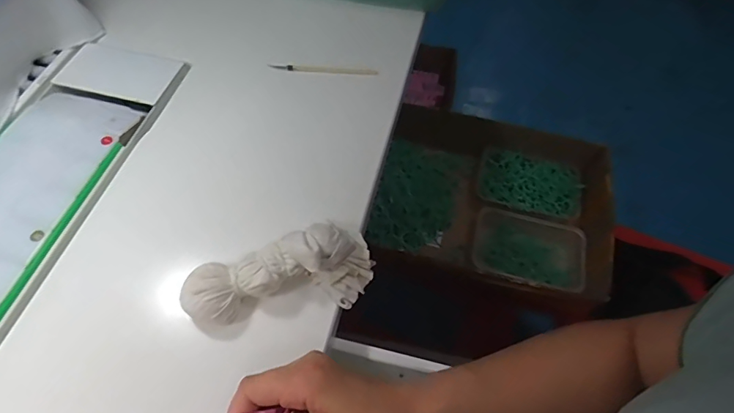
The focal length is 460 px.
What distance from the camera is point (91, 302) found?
68.9 centimetres

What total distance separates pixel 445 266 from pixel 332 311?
0.259 meters

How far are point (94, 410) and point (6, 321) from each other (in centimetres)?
33.5

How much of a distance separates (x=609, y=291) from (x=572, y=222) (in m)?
0.147

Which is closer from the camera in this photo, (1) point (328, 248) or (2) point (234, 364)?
(1) point (328, 248)

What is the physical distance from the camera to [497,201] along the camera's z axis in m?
0.743

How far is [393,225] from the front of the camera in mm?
727

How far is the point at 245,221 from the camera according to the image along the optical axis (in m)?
0.766

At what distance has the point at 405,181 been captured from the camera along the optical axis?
0.764 meters

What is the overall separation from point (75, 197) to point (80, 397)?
0.359 meters

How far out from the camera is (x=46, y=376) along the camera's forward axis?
2.046 ft

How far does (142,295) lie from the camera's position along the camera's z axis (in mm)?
721

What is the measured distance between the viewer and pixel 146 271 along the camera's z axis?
732 mm

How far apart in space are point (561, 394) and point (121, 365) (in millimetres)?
615

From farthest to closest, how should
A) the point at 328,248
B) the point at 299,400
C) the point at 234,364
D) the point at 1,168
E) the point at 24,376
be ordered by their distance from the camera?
the point at 234,364
the point at 24,376
the point at 1,168
the point at 328,248
the point at 299,400

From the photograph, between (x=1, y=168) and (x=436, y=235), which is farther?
(x=436, y=235)

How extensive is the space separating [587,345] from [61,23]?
63.4 cm

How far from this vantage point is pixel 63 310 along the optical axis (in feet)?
2.182

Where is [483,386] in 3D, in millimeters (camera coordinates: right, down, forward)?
(79, 123, 315)

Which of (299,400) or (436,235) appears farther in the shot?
(436,235)

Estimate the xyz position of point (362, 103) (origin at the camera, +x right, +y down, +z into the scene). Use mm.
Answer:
(-6, -148, 666)

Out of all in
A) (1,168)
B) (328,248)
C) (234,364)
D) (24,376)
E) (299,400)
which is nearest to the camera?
(299,400)

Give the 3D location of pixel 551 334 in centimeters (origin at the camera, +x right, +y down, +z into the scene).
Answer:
(14.5, 10.1, 36.4)
